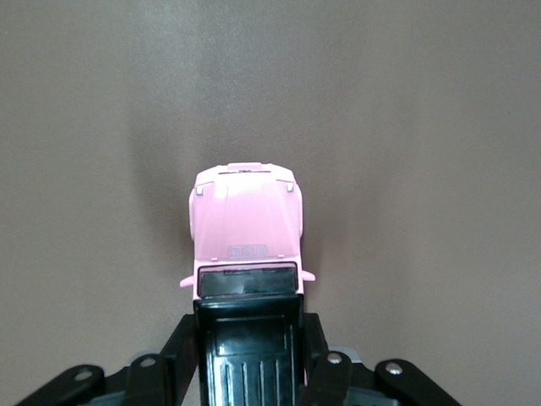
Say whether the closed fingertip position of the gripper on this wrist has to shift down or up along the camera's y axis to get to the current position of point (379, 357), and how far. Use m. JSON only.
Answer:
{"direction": "down", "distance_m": 0.024}

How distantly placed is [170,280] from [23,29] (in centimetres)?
13.8

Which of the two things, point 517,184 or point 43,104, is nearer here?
point 43,104

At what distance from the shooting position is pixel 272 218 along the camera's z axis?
0.143 meters

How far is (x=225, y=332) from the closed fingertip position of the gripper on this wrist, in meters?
0.034

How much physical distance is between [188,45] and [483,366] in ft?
0.794

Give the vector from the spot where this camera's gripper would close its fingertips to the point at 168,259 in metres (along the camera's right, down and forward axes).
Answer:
(-0.044, -0.035, 0.007)

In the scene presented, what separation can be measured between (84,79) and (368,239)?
6.47 inches

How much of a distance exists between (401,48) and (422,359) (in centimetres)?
17.1

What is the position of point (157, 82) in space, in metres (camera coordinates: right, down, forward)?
(-0.056, -0.061, 0.159)

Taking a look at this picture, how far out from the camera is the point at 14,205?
16.3 centimetres

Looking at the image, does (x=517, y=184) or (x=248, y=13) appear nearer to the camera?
(x=248, y=13)

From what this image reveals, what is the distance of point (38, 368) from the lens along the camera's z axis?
0.572 feet

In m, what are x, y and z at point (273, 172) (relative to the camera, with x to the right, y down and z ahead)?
(0.000, -0.015, 0.145)

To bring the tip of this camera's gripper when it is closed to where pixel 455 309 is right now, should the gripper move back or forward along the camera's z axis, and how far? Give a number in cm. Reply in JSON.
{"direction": "forward", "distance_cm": 2.1}

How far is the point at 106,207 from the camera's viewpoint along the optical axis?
0.543ft

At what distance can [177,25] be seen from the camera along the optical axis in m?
0.157

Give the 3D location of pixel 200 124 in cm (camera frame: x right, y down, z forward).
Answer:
(-3.6, -4.1, 16.3)

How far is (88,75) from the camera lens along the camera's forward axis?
0.157 metres

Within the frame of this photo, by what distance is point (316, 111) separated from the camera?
16.6 cm

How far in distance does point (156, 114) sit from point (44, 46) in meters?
0.060

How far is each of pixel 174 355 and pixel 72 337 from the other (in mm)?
87

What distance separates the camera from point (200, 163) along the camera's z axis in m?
0.166

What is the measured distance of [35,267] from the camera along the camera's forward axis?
0.167m
